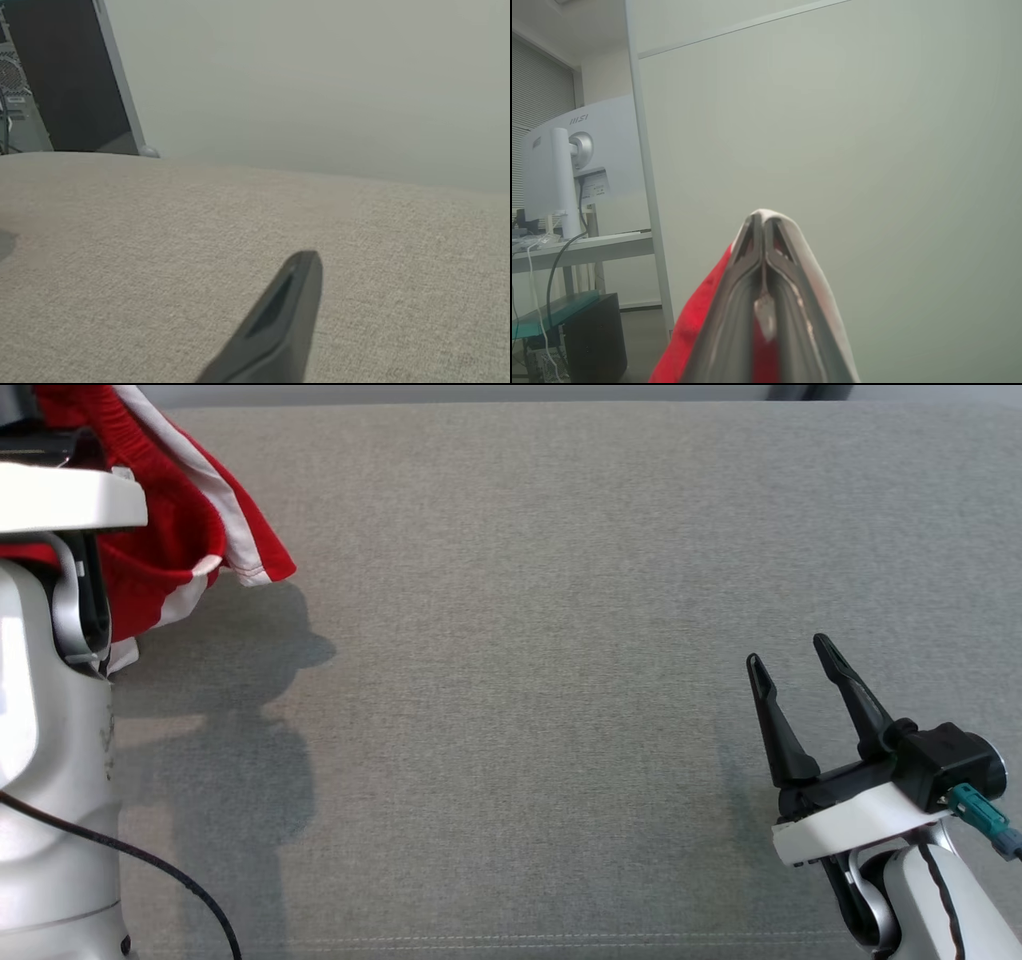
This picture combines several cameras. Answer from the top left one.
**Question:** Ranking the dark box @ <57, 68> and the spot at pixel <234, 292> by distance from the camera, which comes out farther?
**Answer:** The more distant is the dark box @ <57, 68>.

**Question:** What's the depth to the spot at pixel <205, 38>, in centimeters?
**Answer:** Its depth is about 86.0 centimeters.

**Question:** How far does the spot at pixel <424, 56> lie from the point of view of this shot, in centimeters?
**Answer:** I'd say 66.9 centimeters.

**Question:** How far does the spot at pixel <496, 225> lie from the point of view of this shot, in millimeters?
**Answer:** Somewhere near 348 millimeters.

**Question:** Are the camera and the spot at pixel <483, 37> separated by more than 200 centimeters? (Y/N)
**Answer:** N

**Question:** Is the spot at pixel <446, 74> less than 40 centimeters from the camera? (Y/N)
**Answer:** N

